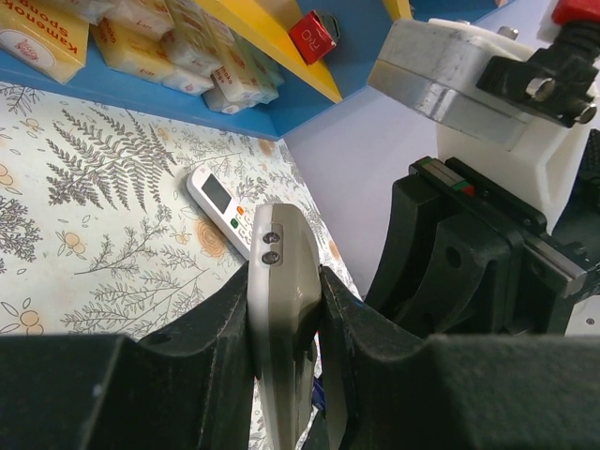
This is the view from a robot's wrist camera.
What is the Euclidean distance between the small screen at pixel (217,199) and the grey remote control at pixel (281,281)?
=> roughly 30.3 centimeters
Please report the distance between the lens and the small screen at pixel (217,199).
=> roughly 39.0 centimeters
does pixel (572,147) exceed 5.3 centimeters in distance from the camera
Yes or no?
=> yes
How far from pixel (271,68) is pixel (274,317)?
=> roughly 57.1 centimeters
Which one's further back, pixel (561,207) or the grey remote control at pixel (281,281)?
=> pixel (561,207)
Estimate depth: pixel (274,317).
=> roughly 9.7 centimeters
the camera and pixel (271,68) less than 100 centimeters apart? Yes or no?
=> yes
